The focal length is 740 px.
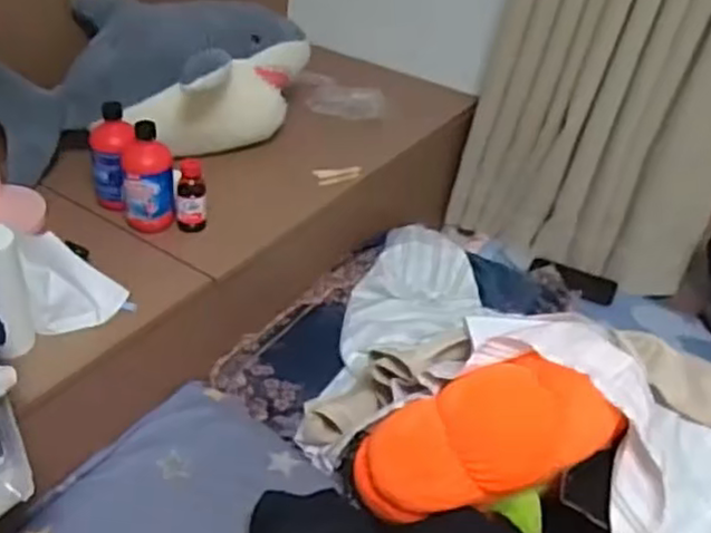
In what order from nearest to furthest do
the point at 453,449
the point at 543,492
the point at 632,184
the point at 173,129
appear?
the point at 453,449 < the point at 543,492 < the point at 173,129 < the point at 632,184

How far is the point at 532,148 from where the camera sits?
1.459 meters

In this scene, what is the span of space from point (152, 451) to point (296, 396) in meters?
0.228

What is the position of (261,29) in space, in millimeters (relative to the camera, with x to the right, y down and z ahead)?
(-162, -389, 1272)

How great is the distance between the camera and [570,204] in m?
1.480

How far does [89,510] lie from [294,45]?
82.7 centimetres

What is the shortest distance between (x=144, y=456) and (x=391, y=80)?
0.973 metres

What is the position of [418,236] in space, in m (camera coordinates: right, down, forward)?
(0.098, -0.046, 1.313)

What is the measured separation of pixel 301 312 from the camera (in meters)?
1.231

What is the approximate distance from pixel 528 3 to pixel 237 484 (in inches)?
36.88

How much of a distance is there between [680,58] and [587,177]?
233 millimetres

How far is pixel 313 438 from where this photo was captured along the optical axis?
97.4cm

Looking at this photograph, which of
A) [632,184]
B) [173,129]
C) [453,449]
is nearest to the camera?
[453,449]

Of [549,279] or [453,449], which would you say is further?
[549,279]

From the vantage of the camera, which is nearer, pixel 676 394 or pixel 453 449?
pixel 453 449

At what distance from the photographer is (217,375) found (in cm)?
110.5

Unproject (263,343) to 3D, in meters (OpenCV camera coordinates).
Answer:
(-0.146, 0.123, 1.162)

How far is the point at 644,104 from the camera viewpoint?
135.3cm

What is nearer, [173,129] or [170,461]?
[170,461]

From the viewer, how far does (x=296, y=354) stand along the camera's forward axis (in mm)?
1144

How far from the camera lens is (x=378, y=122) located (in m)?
1.443

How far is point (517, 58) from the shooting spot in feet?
4.633

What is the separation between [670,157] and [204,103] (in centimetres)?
78.0
